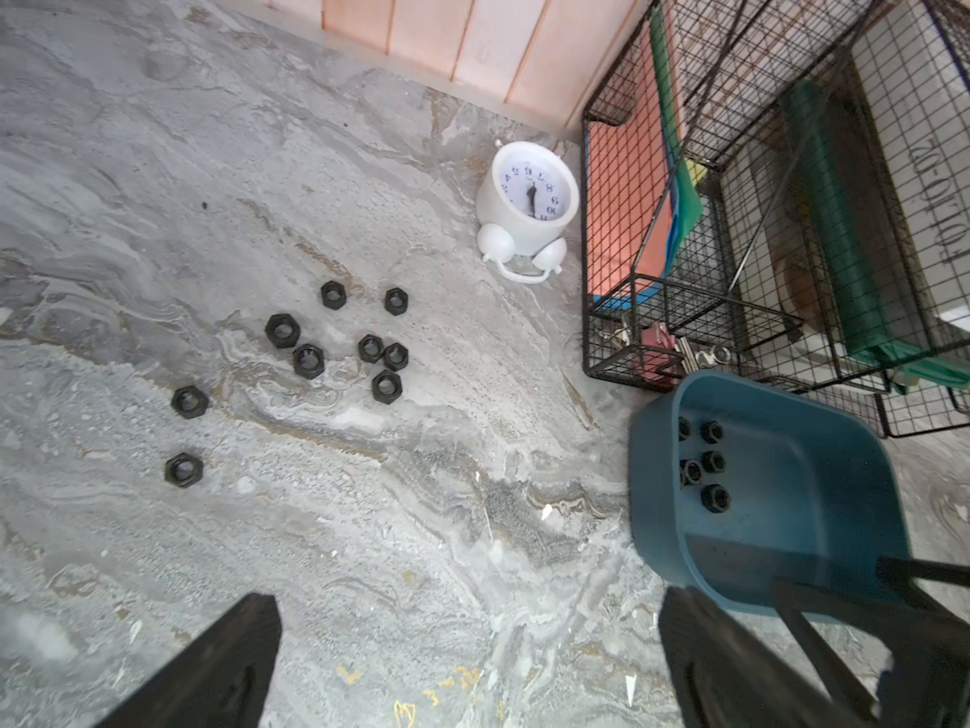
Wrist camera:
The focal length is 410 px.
**Question:** What side-to-side motion aligns the claw with the white alarm clock near [528, 195]? (Unit: meters)
**Answer:** Laterally, the white alarm clock near [528, 195] lies away from the gripper tips by 0.053 m right.

**Question:** Wrist camera view: which way, up or down, to aim the gripper at the white alarm clock near [528, 195]?
**Answer:** In my own camera frame, to point at the white alarm clock near [528, 195] I have to go up.

**Question:** In the direction the gripper is pointing, how far off is the white alarm clock near [528, 195]? (Unit: meters)
**Answer:** Looking down the gripper's axis, the fingertips are behind the white alarm clock near [528, 195] by 0.333 m.

